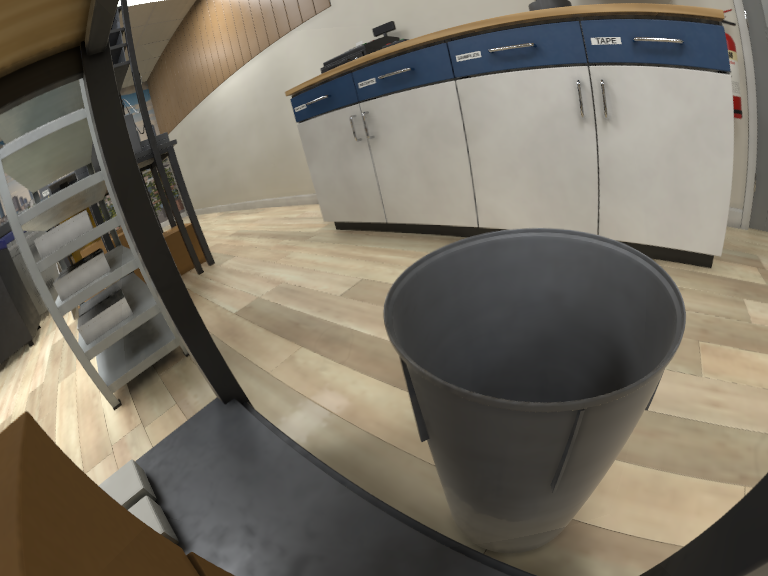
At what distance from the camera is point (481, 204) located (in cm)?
128.7

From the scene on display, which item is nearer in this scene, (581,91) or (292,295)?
(581,91)

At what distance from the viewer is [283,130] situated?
8.944ft

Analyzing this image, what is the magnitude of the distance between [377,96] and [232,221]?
263.2 centimetres

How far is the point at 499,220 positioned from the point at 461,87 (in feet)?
1.79

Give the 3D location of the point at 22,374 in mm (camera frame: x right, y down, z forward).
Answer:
(-2539, 608, 1286)

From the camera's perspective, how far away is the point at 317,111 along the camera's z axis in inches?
61.16

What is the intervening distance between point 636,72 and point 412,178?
1020mm

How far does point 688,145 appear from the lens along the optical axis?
0.66 meters

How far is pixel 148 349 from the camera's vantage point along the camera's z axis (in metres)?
1.03

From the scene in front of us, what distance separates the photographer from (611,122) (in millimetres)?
808

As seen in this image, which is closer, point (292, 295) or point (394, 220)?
point (292, 295)

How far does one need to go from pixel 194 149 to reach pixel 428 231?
4266 mm

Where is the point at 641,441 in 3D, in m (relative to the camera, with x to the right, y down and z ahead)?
(0.498, 0.297, 0.462)

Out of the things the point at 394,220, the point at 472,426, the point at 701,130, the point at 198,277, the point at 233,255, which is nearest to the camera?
the point at 472,426

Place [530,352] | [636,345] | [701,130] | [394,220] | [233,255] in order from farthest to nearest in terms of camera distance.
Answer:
[233,255] → [394,220] → [701,130] → [530,352] → [636,345]

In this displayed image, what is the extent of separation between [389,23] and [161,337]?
2.02 meters

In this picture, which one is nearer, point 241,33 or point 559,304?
point 559,304

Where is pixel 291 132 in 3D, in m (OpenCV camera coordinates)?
(-0.824, -1.385, 2.677)

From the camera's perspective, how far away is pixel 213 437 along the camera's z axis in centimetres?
44.9

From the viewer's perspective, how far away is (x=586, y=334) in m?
0.39

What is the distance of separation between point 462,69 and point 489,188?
478mm

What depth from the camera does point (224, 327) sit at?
4.077ft
